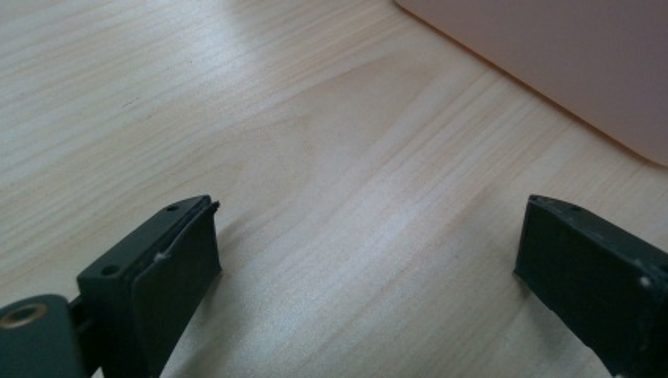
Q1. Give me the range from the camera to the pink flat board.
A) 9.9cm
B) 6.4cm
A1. A

